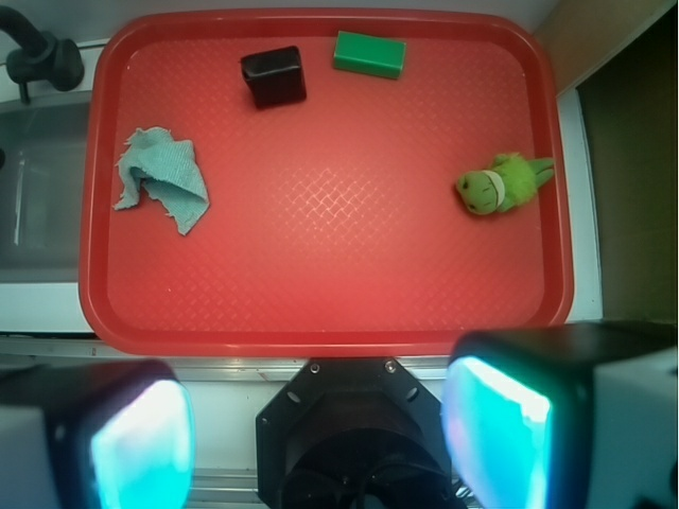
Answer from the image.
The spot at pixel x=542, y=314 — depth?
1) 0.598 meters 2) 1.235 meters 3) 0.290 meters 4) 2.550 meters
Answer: 3)
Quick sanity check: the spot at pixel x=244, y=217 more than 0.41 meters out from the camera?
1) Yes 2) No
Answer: 2)
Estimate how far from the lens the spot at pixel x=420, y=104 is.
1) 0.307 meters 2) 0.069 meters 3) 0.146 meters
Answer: 1)
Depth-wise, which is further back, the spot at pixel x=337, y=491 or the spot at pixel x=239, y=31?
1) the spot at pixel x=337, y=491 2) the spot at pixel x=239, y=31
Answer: 2)
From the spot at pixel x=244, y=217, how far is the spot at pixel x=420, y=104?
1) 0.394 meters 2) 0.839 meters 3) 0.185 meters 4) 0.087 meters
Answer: 3)
